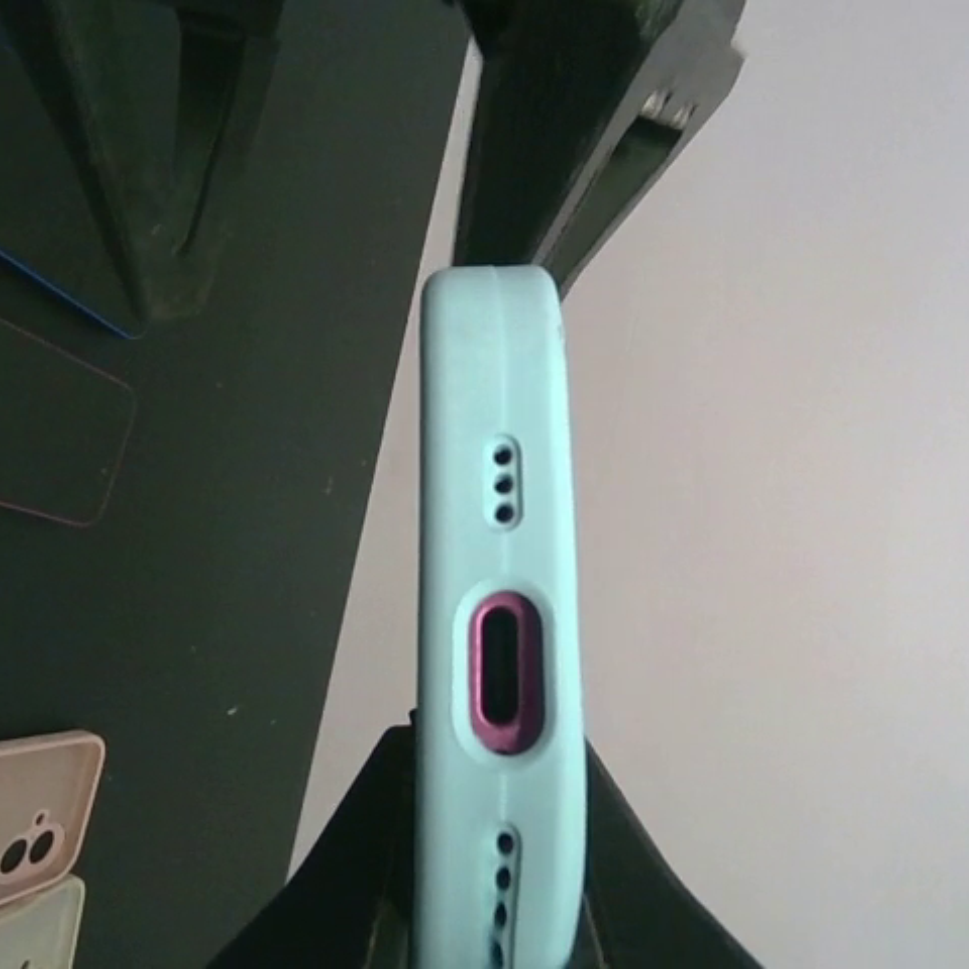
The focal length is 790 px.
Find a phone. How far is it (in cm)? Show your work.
Position in the image: (501, 735)
Opposite edges: (421, 616), (576, 619)
Size in pixels = √((576 − 421)² + (619 − 616)²) = 155 px
Actual size ≈ 1.2 cm
Distance = focal length × actual size ÷ size in pixels = 790 × 1.2 ÷ 155 = 6.1 cm
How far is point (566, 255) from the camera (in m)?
0.137
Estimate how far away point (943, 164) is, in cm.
56.7
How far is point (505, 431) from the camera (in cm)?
6.5
